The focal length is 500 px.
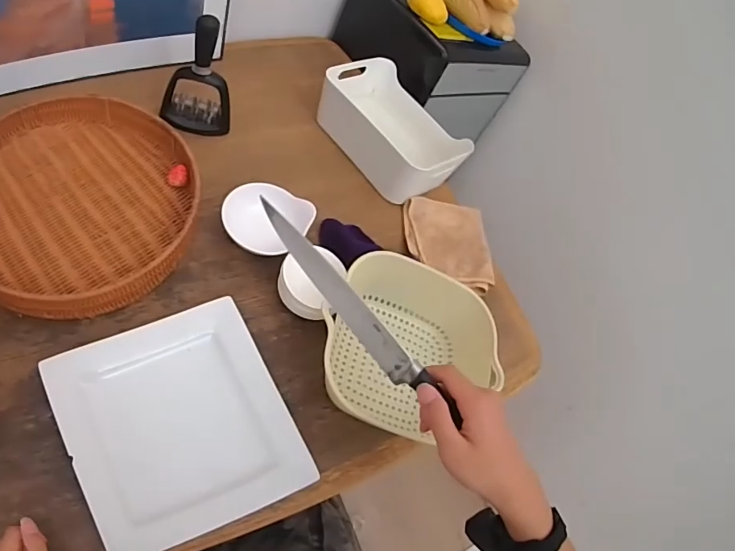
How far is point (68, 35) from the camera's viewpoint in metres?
0.591

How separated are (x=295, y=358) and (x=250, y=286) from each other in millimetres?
107

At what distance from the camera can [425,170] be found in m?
0.708

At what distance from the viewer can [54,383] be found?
431mm

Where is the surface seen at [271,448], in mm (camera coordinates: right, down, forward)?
(-95, 186, 501)

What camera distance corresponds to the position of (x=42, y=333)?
0.470m

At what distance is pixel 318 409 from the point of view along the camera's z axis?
567 mm

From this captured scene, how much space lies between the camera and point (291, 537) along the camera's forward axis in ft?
1.852

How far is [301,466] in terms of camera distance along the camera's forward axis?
1.649 feet

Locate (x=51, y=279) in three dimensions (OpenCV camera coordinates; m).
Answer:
(-0.369, 0.004, 0.497)

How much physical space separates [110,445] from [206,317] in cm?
18.3

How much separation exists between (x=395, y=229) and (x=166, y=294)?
355 mm

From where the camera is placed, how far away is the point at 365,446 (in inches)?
22.41

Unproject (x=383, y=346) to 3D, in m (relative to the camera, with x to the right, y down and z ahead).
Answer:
(0.015, 0.059, 0.416)

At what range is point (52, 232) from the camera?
522mm
